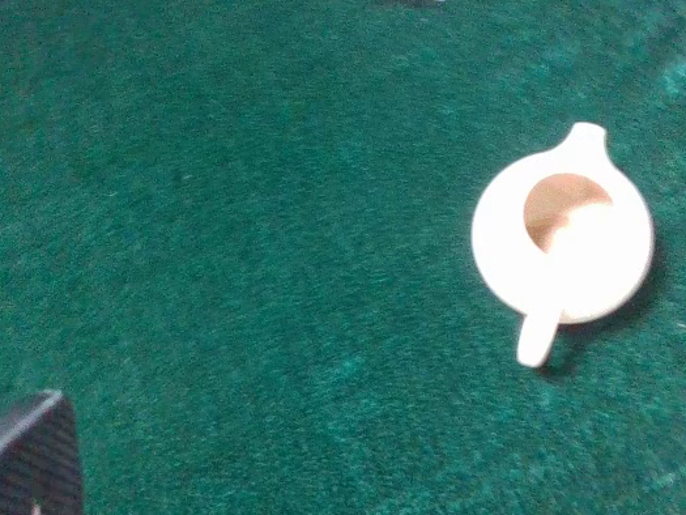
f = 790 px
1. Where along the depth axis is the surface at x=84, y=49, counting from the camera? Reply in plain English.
Somewhere near 50.2 cm.
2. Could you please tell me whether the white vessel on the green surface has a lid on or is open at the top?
It is open at the top, with no lid on.
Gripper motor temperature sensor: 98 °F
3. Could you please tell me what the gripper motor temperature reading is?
98 °F
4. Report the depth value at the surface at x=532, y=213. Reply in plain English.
The camera is 40.8 cm from the surface at x=532, y=213.
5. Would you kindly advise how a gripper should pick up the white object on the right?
Please grasp it gently by its handle and keep it level, as it may be breakable and could hold some liquid.
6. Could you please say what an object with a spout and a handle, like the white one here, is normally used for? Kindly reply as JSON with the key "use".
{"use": "holding and pouring drinks such as tea"}
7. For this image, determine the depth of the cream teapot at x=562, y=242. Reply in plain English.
The camera is 43.0 cm from the cream teapot at x=562, y=242.
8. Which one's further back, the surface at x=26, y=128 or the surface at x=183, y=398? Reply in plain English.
Probably the surface at x=26, y=128.
